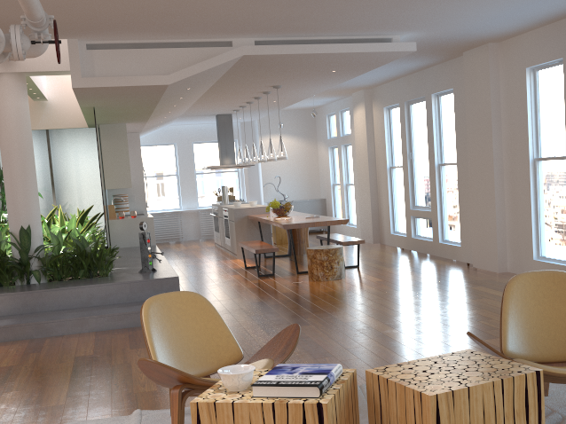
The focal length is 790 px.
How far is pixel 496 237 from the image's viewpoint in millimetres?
9252

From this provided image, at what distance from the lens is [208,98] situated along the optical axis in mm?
11942

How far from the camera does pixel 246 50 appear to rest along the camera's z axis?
306 inches

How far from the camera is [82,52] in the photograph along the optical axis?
299 inches

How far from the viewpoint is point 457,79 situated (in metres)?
10.3

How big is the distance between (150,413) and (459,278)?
17.1 feet

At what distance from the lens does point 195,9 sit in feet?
21.1

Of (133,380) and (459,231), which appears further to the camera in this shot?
(459,231)

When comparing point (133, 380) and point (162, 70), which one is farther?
point (162, 70)

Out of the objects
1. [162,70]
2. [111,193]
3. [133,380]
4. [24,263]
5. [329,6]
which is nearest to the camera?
[133,380]

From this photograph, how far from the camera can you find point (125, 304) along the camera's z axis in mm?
8012

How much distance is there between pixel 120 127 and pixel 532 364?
378 inches

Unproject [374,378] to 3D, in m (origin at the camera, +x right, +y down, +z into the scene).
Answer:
(0.38, 0.69, 3.22)

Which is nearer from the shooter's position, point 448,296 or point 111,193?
point 448,296

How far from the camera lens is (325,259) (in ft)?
31.7

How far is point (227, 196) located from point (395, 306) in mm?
7604

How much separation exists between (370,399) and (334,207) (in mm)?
13602

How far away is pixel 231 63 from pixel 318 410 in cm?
578

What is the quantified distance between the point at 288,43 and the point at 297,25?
686 mm

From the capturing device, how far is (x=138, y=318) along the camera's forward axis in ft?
24.8

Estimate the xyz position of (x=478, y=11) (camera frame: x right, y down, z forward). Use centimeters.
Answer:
(178, -182, 713)

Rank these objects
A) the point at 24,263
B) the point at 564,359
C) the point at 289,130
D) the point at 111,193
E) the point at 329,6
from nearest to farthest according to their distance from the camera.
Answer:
1. the point at 564,359
2. the point at 329,6
3. the point at 24,263
4. the point at 111,193
5. the point at 289,130

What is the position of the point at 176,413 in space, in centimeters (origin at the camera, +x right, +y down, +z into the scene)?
(-51, 98, 382)
